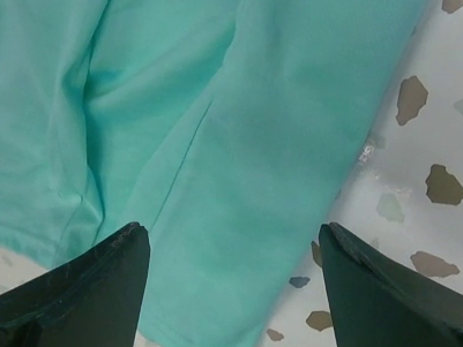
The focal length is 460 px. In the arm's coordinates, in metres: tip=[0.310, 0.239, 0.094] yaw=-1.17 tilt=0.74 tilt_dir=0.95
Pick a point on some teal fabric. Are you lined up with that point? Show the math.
Teal fabric: at (179, 58)
Going straight down, the gripper lands at: (307, 174)
Error right in the image ≈ -0.070 m
Error up in the image ≈ 0.056 m
Image right, in the arm's axes = (cos(yaw), sin(yaw)) = (cos(-1.17), sin(-1.17)) = (0.390, -0.921)
Image up, in the arm's axes = (-sin(yaw), cos(yaw)) = (0.921, 0.390)
Move = error right · image right + error up · image up = -0.070 · (0.390, -0.921) + 0.056 · (0.921, 0.390) = (0.024, 0.086) m
Target = tip + move = (0.310, 0.239) + (0.024, 0.086) = (0.334, 0.325) m
Distance to move = √(0.024² + 0.086²) = 0.089 m
Lined up (within 0.02 m)? 0.089 ≥ 0.02, so no
